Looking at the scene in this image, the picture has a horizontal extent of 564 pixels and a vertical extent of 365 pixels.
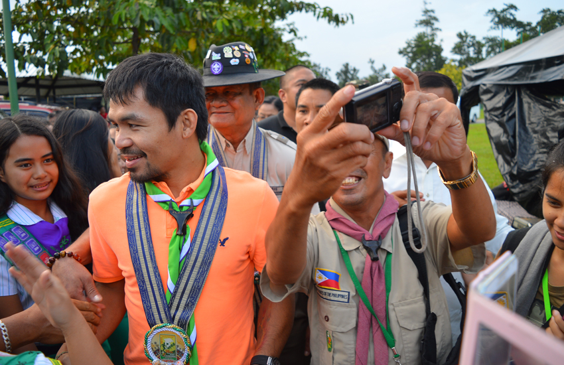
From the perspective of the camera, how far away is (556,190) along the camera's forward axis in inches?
79.3

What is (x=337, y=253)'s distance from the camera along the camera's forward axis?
2.06 m

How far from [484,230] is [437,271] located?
0.45 metres

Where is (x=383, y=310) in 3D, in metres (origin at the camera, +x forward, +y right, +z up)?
(1.92, 0.54, -0.67)

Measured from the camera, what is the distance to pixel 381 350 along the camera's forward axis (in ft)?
6.21

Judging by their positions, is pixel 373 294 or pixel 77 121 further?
pixel 77 121

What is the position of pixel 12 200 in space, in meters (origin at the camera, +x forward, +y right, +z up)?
(2.34, -1.72, -0.11)

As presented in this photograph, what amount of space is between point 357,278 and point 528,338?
1.55m

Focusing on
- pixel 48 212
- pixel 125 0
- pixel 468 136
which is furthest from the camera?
pixel 468 136

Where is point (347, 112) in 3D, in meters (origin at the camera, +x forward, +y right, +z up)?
(1.13, 0.20, 0.22)

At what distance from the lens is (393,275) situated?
2.00 meters

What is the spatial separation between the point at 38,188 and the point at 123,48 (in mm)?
6117

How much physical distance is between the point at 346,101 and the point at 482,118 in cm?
6467

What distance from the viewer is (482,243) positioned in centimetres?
185

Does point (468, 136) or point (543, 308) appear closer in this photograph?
point (543, 308)

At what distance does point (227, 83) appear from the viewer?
3033 mm

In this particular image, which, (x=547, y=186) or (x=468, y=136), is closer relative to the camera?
(x=547, y=186)

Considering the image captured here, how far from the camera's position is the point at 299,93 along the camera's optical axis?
4418mm

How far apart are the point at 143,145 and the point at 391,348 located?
1643 mm

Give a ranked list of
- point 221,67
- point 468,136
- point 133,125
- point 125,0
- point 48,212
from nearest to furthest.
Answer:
point 133,125 → point 48,212 → point 221,67 → point 125,0 → point 468,136

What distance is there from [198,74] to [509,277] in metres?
1.94

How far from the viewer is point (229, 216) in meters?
1.92

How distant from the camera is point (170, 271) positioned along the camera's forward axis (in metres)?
1.79
